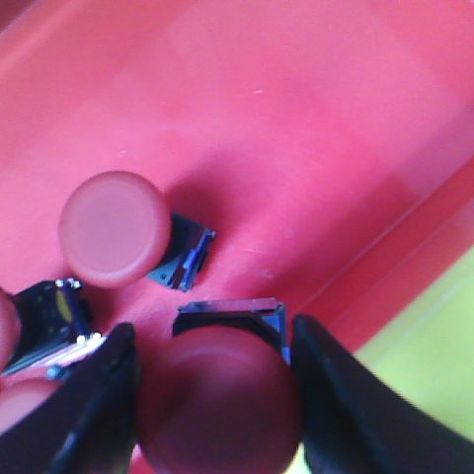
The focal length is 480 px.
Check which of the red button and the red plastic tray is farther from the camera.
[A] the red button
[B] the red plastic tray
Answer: [B]
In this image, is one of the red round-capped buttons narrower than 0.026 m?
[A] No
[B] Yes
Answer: [A]
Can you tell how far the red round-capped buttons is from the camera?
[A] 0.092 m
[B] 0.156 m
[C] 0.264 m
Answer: [B]
